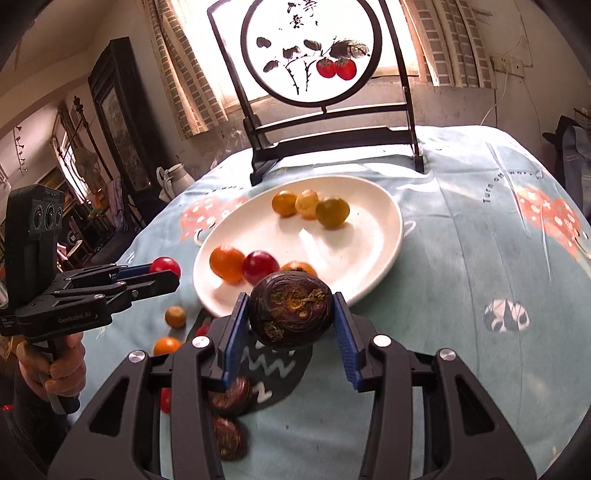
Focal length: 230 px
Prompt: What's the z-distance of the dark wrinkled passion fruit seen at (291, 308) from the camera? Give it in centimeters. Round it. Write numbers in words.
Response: Eleven centimetres

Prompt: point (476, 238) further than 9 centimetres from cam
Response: Yes

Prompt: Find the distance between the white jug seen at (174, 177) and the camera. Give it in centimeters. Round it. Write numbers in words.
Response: Ninety-seven centimetres

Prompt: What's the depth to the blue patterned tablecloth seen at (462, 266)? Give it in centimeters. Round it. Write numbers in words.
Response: Eighteen centimetres

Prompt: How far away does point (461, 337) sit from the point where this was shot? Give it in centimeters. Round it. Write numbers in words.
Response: Thirteen centimetres

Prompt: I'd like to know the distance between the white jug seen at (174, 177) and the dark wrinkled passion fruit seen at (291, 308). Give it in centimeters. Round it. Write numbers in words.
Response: One hundred nine centimetres

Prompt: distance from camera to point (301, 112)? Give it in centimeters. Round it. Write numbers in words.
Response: Ninety-nine centimetres

